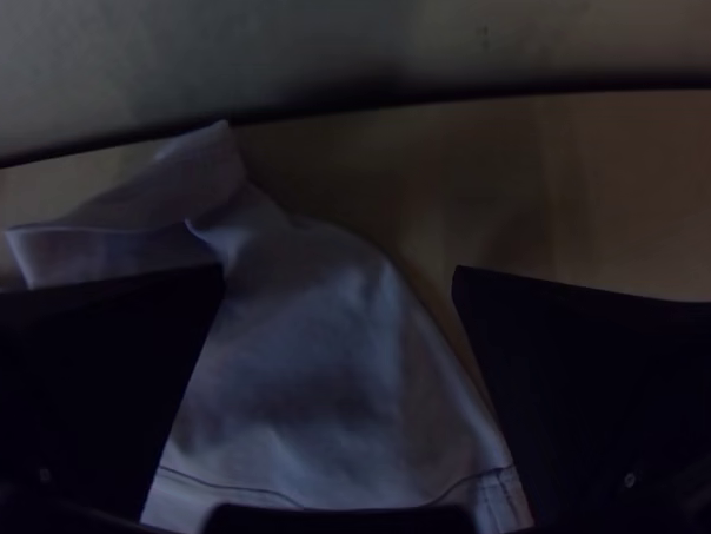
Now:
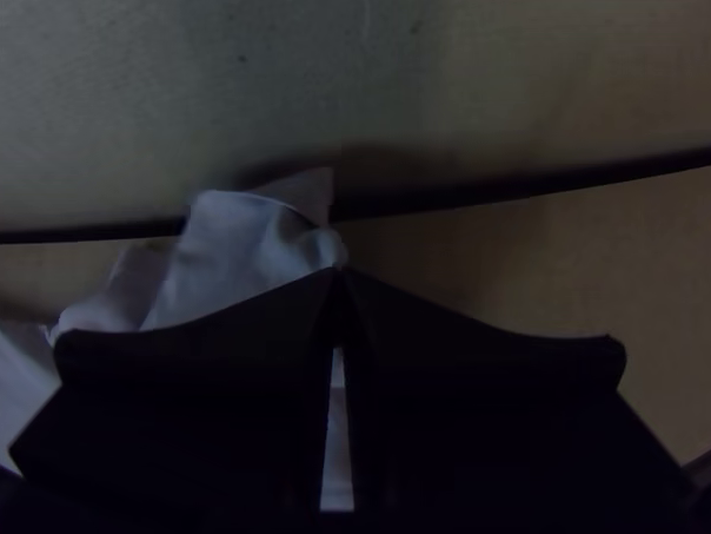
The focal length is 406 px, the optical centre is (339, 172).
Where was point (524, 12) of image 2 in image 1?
out of view
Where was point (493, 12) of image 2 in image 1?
out of view
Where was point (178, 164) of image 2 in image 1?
[155, 38]
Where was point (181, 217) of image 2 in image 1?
[158, 117]
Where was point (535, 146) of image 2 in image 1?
[585, 26]
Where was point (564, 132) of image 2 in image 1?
[618, 12]
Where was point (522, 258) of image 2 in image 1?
[575, 155]
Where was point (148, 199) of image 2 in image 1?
[120, 94]
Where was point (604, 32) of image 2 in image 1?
out of view
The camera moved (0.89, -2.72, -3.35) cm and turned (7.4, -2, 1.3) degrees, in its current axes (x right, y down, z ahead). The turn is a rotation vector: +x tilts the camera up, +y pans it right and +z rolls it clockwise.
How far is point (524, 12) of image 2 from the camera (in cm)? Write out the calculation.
Match in image 1: out of view, so can't triangulate
Depth by eye ≈ 9.7 cm
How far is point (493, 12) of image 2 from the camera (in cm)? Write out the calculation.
Match in image 1: out of view, so can't triangulate
Depth by eye ≈ 9.8 cm
